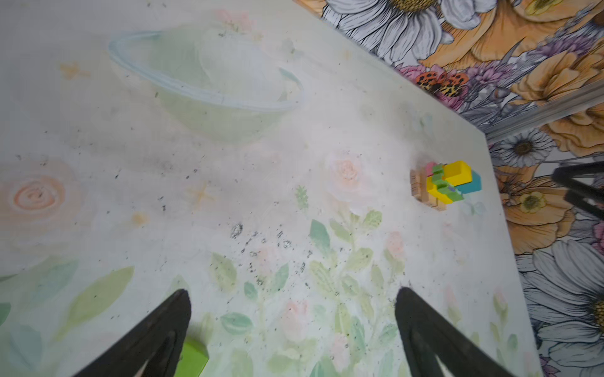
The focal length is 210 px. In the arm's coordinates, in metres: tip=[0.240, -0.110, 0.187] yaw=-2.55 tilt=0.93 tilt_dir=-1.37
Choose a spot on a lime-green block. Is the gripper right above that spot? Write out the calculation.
Lime-green block: at (192, 357)
Going straight down, the gripper lands at: (222, 283)
Error right in the image ≈ -0.025 m
Error up in the image ≈ -0.055 m
Image right, in the arm's axes = (cos(yaw), sin(yaw)) = (cos(-2.55), sin(-2.55)) = (-0.830, -0.558)
Image up, in the arm's axes = (-sin(yaw), cos(yaw)) = (0.558, -0.830)
Move = error right * image right + error up * image up = -0.025 * (-0.830, -0.558) + (-0.055) * (0.558, -0.830) = (-0.010, 0.060) m
Target = tip + move = (0.240, -0.110) + (-0.010, 0.060) = (0.230, -0.050) m
Length of the move = sqrt((-0.010)^2 + 0.060^2) = 0.061 m
Lined up (within 0.02 m)? 0.061 >= 0.02, so no
